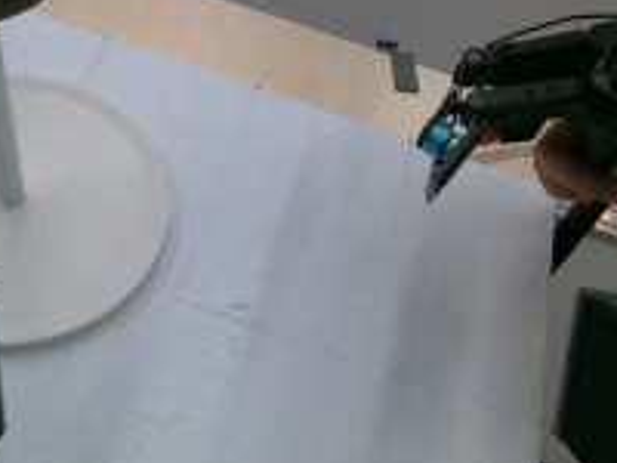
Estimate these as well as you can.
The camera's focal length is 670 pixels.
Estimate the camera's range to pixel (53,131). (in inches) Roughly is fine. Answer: approximately 18 in
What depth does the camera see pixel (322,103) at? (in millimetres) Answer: approximately 570 mm
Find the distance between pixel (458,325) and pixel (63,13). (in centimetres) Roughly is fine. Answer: approximately 40 cm
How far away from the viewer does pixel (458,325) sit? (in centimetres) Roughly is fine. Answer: approximately 47 cm
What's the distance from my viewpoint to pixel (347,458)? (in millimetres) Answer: approximately 401 mm
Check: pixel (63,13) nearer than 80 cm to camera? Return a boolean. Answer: true
